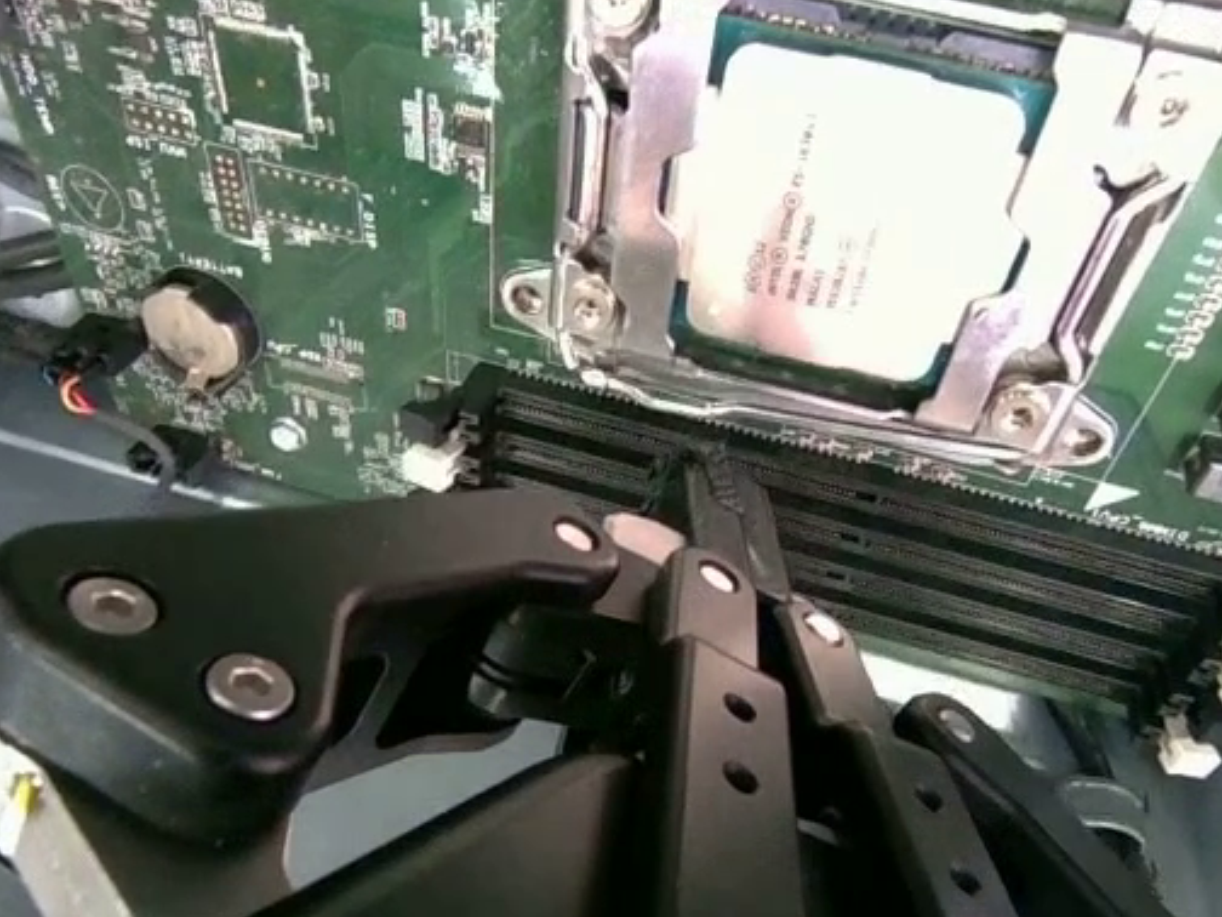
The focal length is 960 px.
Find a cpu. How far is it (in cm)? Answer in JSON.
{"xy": [871, 202], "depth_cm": 13.1}
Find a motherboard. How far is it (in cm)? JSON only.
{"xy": [304, 217], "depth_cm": 16.6}
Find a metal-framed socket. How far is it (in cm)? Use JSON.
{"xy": [619, 217], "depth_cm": 14.3}
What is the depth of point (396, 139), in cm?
15.2
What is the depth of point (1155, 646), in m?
0.176
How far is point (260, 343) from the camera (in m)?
0.190
